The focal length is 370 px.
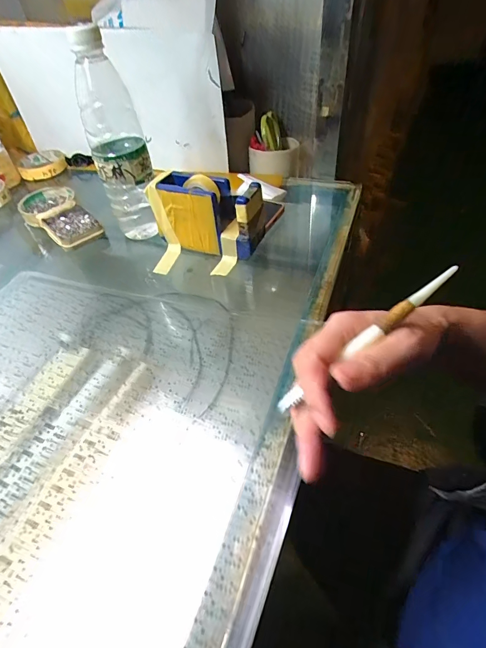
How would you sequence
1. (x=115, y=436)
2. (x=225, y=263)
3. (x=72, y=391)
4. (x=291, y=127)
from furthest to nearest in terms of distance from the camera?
1. (x=291, y=127)
2. (x=225, y=263)
3. (x=72, y=391)
4. (x=115, y=436)

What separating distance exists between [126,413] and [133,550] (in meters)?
0.108

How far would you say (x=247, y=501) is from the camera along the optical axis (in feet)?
0.801

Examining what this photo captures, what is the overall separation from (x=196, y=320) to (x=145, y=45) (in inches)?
15.93

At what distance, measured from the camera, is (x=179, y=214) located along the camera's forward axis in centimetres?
44.5

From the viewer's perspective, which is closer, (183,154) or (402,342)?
(402,342)

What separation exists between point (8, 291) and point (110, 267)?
0.386 metres

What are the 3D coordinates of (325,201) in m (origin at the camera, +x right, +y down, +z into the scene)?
(0.130, -0.195, 0.588)

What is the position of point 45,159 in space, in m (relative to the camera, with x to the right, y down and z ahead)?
(-0.399, -0.333, 0.751)

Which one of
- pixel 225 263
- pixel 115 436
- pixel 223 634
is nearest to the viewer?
pixel 223 634

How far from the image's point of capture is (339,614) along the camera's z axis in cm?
32.9

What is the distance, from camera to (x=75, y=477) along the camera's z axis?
0.929 ft

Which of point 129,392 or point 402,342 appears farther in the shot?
point 129,392

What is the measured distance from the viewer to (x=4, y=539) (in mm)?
257

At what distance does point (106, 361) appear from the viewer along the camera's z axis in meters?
0.361

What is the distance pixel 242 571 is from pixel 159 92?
622 mm

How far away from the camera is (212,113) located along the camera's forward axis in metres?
0.556

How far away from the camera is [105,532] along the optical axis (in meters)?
0.255

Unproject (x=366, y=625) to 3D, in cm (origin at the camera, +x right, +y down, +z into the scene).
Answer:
(10.7, 26.3, 32.3)

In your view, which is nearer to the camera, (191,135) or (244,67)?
(191,135)

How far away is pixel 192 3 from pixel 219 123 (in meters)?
0.161

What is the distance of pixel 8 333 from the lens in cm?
40.8

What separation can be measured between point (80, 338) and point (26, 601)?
0.739 ft
